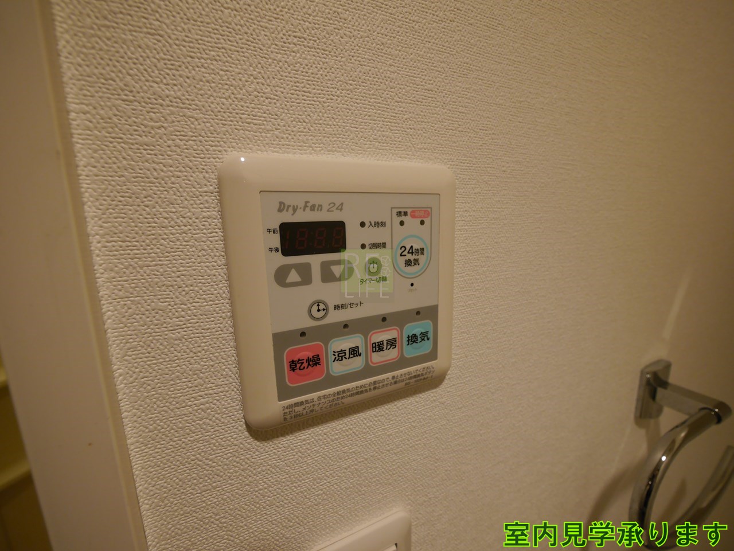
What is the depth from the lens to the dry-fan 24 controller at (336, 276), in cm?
14.8
